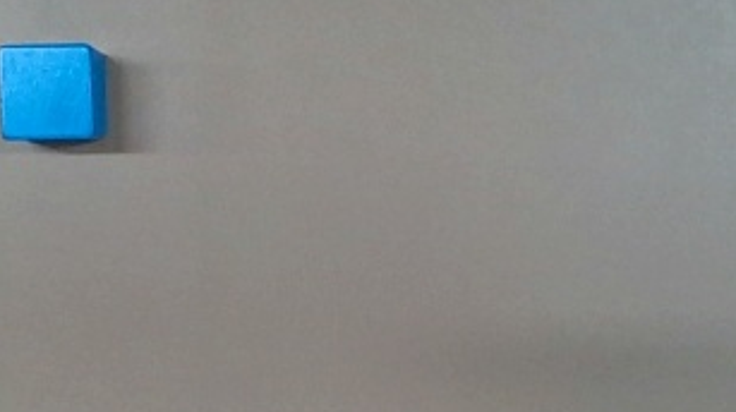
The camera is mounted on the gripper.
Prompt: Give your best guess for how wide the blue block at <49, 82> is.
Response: 0.054 m

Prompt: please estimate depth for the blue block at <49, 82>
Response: 0.485 m

